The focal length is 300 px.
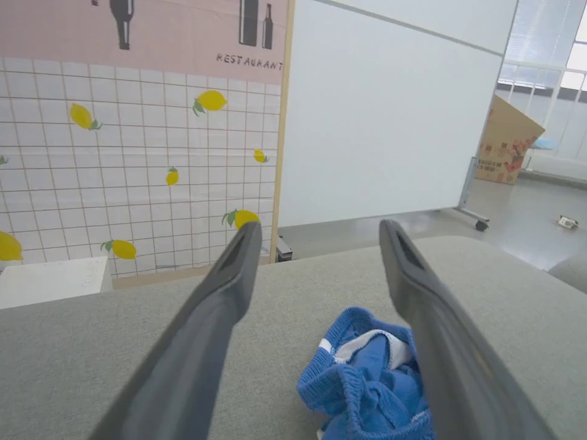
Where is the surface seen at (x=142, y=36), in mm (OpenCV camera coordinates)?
(-331, -404, 643)

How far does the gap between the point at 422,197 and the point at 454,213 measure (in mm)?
392

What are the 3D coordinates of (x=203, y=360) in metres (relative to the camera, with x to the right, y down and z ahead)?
(-0.020, 0.030, 0.066)

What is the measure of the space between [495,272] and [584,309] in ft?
0.408

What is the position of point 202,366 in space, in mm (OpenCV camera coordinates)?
(-19, 32, 66)

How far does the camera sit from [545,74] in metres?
2.421

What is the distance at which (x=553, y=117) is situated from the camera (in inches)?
97.90

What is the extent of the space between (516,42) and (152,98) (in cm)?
318.7

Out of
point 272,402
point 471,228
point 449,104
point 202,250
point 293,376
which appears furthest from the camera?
point 471,228

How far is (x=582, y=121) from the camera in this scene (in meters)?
2.384

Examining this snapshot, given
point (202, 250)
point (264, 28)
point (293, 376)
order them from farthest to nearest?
point (202, 250) → point (264, 28) → point (293, 376)

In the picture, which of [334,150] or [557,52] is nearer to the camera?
[334,150]

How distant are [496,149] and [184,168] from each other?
2.499 metres

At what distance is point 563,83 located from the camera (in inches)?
93.31

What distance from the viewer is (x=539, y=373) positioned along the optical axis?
0.954 feet

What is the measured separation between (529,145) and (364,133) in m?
1.974

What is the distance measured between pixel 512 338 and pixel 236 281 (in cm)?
39.3

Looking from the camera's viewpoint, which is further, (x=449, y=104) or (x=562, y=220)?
(x=562, y=220)

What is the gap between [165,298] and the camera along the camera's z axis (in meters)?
0.364

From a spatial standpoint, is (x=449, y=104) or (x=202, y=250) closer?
(x=202, y=250)

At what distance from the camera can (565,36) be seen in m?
2.266

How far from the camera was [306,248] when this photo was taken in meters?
1.220

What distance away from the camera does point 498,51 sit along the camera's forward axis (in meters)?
1.246
